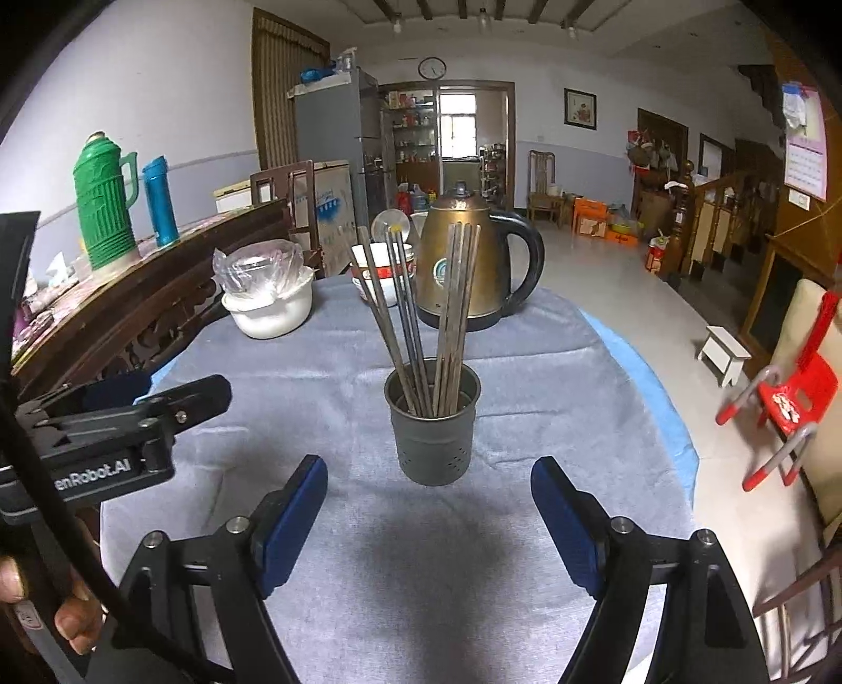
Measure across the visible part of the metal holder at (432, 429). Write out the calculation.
Real size ≈ 6.8 cm
Edges: (394, 431), (473, 423)
Size in the image = √((473 − 394)² + (431 − 423)²) = 79 px
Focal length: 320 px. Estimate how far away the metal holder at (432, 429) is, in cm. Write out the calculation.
Depth = focal length × real size ÷ size in the image = 320 × 6.8 ÷ 79 = 27.5 cm
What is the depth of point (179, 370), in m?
0.471
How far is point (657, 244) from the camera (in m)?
2.371
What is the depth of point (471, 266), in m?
0.282
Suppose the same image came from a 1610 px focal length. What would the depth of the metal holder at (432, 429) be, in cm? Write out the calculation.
Depth = focal length × real size ÷ size in the image = 1610 × 6.8 ÷ 79 = 138.6 cm
